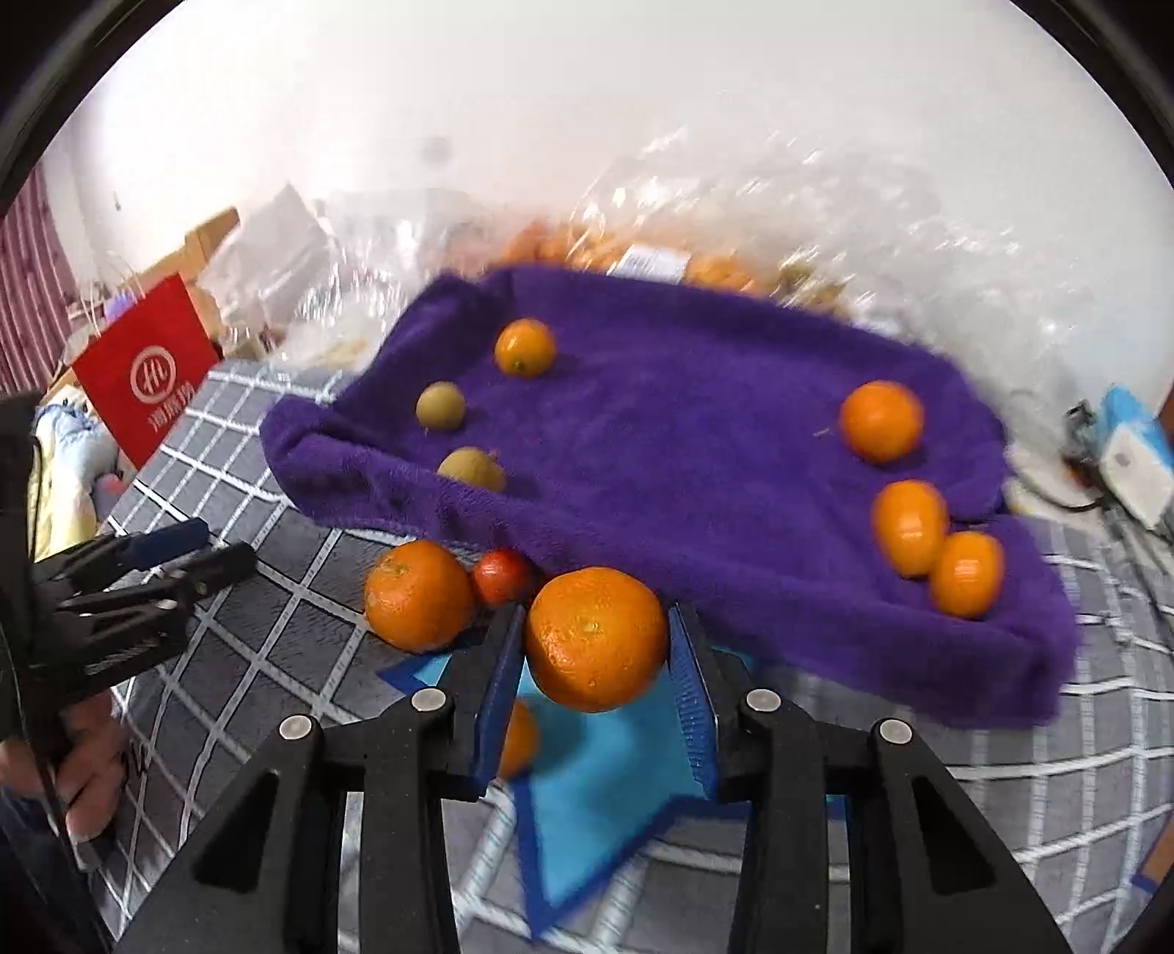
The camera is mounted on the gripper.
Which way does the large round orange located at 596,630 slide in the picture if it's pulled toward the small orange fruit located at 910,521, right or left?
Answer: right
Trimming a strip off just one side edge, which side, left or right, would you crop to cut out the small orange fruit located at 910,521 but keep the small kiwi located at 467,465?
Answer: right
